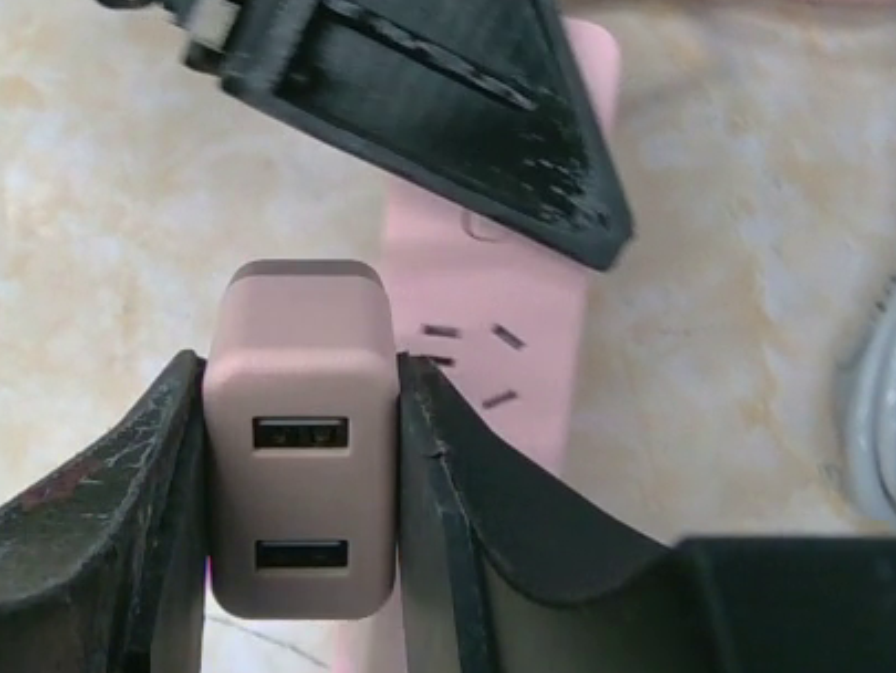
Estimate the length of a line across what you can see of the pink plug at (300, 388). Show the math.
True size ≈ 5.4 cm
Opposite edges: (300, 260), (300, 618)
Size in pixels = 618 - 260 = 358 px
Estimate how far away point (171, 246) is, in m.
0.32
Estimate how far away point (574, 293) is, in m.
0.20
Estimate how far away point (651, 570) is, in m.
0.04
